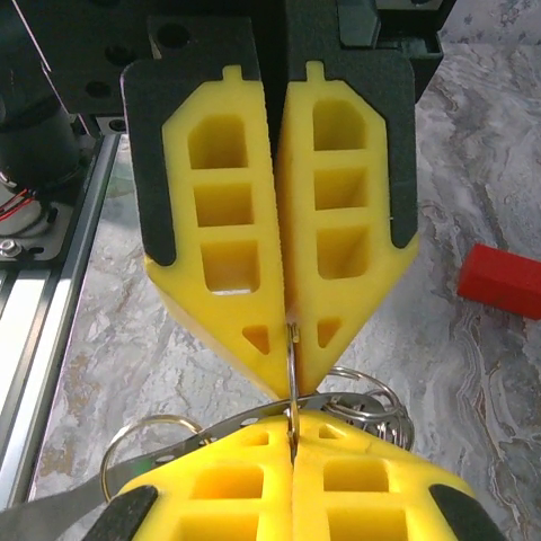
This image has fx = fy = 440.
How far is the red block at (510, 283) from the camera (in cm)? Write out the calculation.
Actual span ~ 4.0 cm
Opposite edges: (502, 309), (519, 255)
Apparent span = sqrt((519 - 502)**2 + (309 - 255)**2) = 57 px
Depth = focal length * actual span / apparent span = 440 * 4.0 / 57 = 30.9 cm
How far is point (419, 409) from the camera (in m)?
0.27
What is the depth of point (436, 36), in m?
0.12
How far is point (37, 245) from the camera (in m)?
0.32
